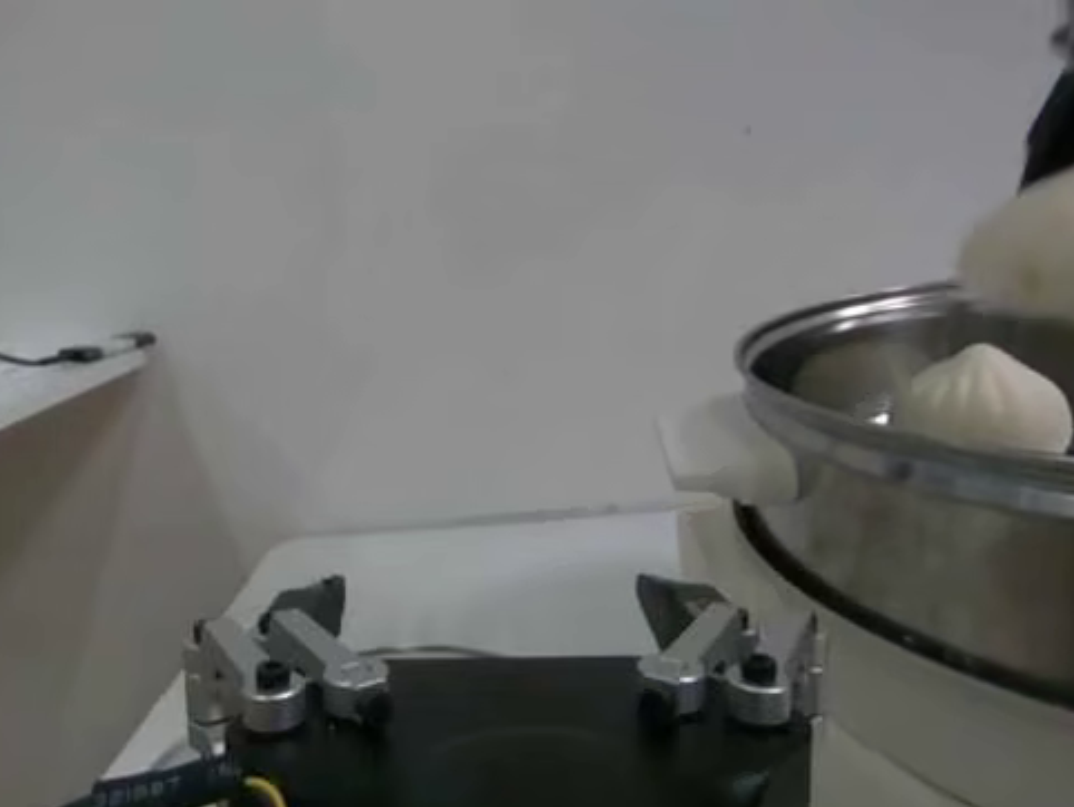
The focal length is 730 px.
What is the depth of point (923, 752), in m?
0.25
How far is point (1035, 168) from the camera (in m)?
0.27
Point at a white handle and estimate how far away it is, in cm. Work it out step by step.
Location: (727, 460)
Edge pixels: (668, 472), (776, 443)
Size in the image = √((776 − 668)² + (472 − 443)²) = 112 px
True size ≈ 4.2 cm
Distance = focal length × true size ÷ size in the image = 730 × 4.2 ÷ 112 = 27.4 cm
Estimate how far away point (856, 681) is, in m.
0.26
